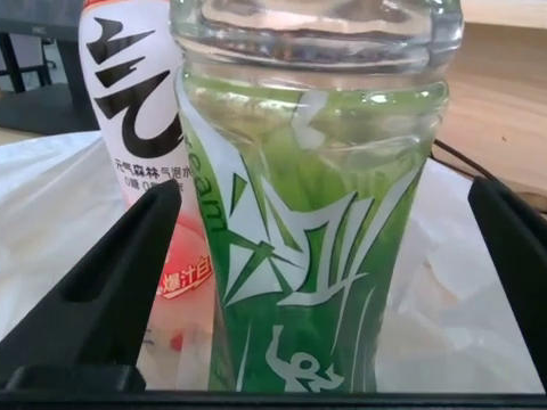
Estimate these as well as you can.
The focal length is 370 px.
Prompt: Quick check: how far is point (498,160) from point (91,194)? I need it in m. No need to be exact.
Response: Just about 0.38m.

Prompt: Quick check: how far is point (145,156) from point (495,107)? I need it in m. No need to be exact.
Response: Just about 0.36m.

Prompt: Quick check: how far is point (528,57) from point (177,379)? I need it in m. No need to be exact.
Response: Just about 0.39m.

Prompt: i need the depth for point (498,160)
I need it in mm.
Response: It's about 373mm away.

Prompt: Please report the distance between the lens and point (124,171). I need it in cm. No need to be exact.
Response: I'd estimate 14cm.

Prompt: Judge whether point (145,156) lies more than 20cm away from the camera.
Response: No.

